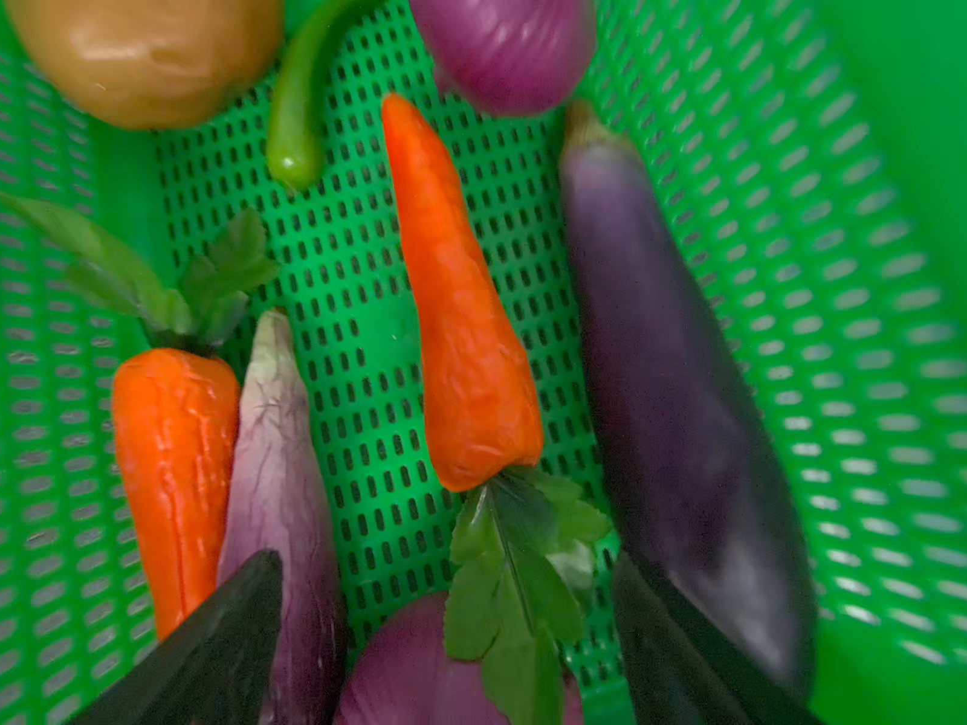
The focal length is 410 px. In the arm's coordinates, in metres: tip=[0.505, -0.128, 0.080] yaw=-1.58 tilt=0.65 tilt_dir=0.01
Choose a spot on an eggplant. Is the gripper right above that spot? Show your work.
Eggplant: pixel (695, 484)
Going straight down, the gripper lands at: (444, 520)
Error right in the image ≈ 0.071 m
Error up in the image ≈ 0.018 m
Image right, in the arm's axes = (cos(yaw), sin(yaw)) = (cos(-1.58), sin(-1.58)) = (-0.009, -1.000)
Image up, in the arm's axes = (-sin(yaw), cos(yaw)) = (1.000, -0.009)
Move = error right · image right + error up · image up = 0.071 · (-0.009, -1.000) + 0.018 · (1.000, -0.009) = (0.017, -0.071) m
Target = tip + move = (0.505, -0.128) + (0.017, -0.071) = (0.522, -0.199) m
Distance to move = √(0.017² + (-0.071)²) = 0.073 m
Lined up (within 0.02 m)? 0.073 ≥ 0.02, so no
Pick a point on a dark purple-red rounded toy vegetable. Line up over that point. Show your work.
Dark purple-red rounded toy vegetable: pixel (510, 51)
Going straight down, the gripper lands at: (444, 520)
Error right in the image ≈ 0.022 m
Error up in the image ≈ 0.144 m
Image right, in the arm's axes = (cos(yaw), sin(yaw)) = (cos(-1.58), sin(-1.58)) = (-0.009, -1.000)
Image up, in the arm's axes = (-sin(yaw), cos(yaw)) = (1.000, -0.009)
Move = error right · image right + error up · image up = 0.022 · (-0.009, -1.000) + 0.144 · (1.000, -0.009) = (0.144, -0.023) m
Target = tip + move = (0.505, -0.128) + (0.144, -0.023) = (0.649, -0.151) m
Distance to move = √(0.144² + (-0.023)²) = 0.146 m
Already lined up (within 0.02 m)? 0.146 ≥ 0.02, so no
